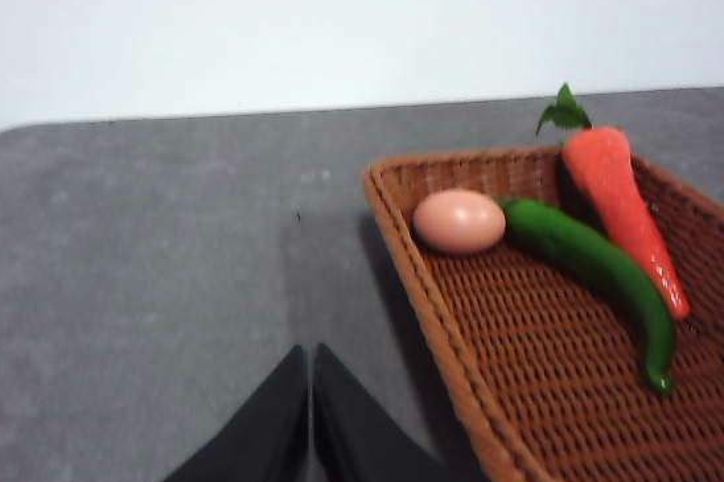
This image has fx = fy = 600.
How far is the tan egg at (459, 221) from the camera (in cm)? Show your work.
True size ≈ 4.5 cm
Edges: (459, 188), (459, 255)
Size in pixels = 255 − 188 = 67 px
Distance from the camera = focal length × true size / size in pixels = 600 × 4.5 / 67 = 40.3 cm
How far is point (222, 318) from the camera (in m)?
0.374
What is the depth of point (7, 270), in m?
0.433
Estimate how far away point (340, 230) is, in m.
0.471
